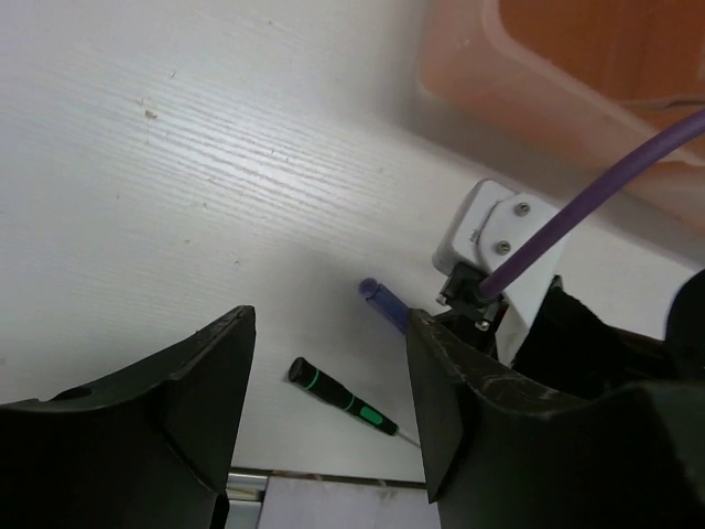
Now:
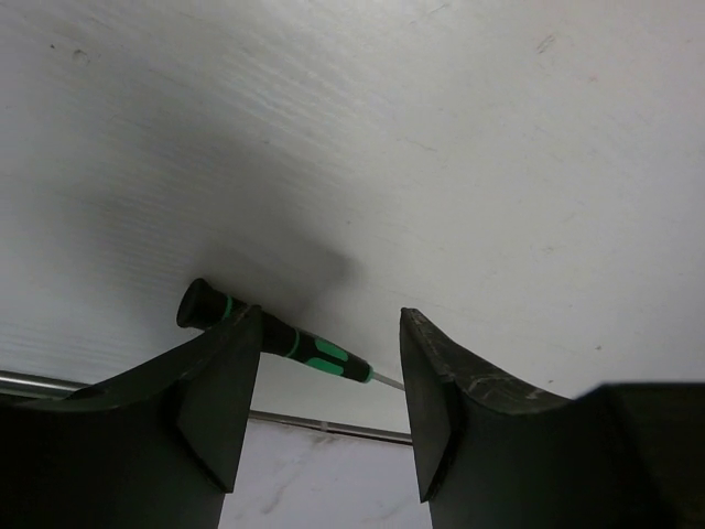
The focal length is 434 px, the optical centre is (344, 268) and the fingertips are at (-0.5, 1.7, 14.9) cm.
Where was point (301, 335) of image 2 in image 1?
[355, 399]
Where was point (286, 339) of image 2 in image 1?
[344, 397]
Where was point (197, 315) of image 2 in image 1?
[302, 376]
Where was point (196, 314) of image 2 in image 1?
[301, 376]
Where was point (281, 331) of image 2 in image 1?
[342, 391]
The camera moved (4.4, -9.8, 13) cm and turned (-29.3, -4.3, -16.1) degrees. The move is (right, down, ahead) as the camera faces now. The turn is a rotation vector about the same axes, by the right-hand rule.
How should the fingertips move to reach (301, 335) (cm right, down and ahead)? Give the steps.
Same point in image 1: (355, 399)
Lens distortion: small
With the camera's turn undone = (355, 399) rotated by (29.3, 4.3, 16.1) degrees = (383, 177)
Disparity in y = 177 - 335 = -158 px
Pixels from centre = 177 - 268 = -91 px
Depth = (focal length * move down - pixels from centre * move ahead) / disparity = (434 * (-9.8) - (-91) * 13) / (-158) = (-4253.2 - (-1183)) / (-158) = -3070.2 / (-158) = 19.4 cm
Right of the camera = (x - centre x) * depth / focal length = (301 - 344) * 19.4 / 434 = -1.9 cm
Down from the camera = (y - centre y) * depth / focal length = (335 - 268) * 19.4 / 434 = 3.0 cm
From the fingertips = (right, down, depth) - fingertips = (-1.9, 3.0, 19.4) - (-0.5, 1.7, 14.9) = (-1.4, 1.3, 4.5) cm
Is that point where the fingertips would close? no
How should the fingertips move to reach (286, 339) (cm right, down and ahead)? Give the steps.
Same point in image 1: (344, 397)
Lens distortion: small
With the camera's turn undone = (344, 397) rotated by (29.3, 4.3, 16.1) degrees = (373, 172)
Disparity in y = 172 - 339 = -167 px
Pixels from centre = 172 - 268 = -96 px
Depth = (focal length * move down - pixels from centre * move ahead) / disparity = (434 * (-9.8) - (-96) * 13) / (-167) = (-4253.2 - (-1248)) / (-167) = -3005.2 / (-167) = 18.0 cm
Right of the camera = (x - centre x) * depth / focal length = (286 - 344) * 18.0 / 434 = -2.4 cm
Down from the camera = (y - centre y) * depth / focal length = (339 - 268) * 18.0 / 434 = 2.9 cm
From the fingertips = (right, down, depth) - fingertips = (-2.4, 2.9, 18.0) - (-0.5, 1.7, 14.9) = (-1.9, 1.2, 3.1) cm
Is that point where the fingertips would close? no
